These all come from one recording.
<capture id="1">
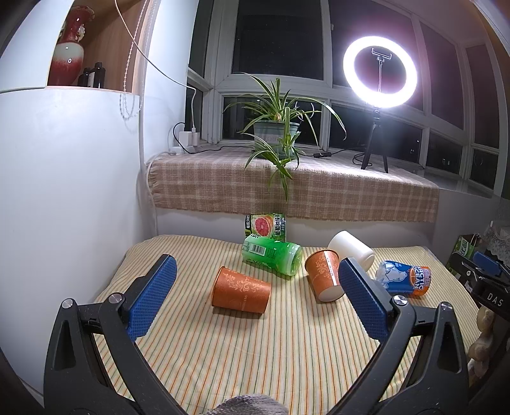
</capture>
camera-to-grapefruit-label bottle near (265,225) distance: 46.0 cm
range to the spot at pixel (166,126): 58.5 cm
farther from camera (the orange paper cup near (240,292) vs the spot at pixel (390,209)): The spot at pixel (390,209)
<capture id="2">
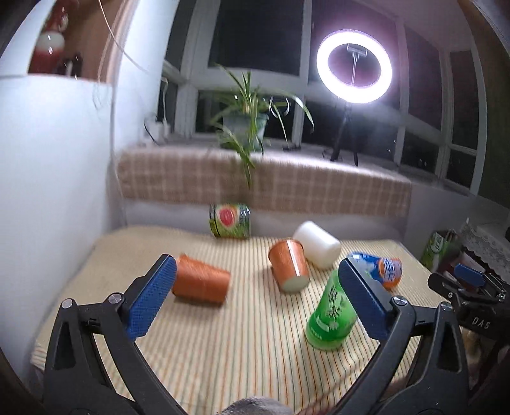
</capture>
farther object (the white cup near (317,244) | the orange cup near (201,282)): The white cup
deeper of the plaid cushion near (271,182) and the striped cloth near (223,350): The plaid cushion
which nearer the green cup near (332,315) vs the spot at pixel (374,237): The green cup near (332,315)
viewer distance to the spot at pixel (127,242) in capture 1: 44.1 cm
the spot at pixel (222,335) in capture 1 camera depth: 24.1 cm
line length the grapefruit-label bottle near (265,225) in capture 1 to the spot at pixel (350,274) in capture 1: 37.2 cm
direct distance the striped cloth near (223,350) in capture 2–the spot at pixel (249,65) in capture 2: 133.2 cm
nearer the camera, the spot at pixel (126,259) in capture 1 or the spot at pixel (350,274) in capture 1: The spot at pixel (350,274) in capture 1
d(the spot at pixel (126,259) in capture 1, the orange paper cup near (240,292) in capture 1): 31.9 cm
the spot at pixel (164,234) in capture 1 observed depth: 55.6 cm
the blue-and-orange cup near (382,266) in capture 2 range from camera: 31.6 cm
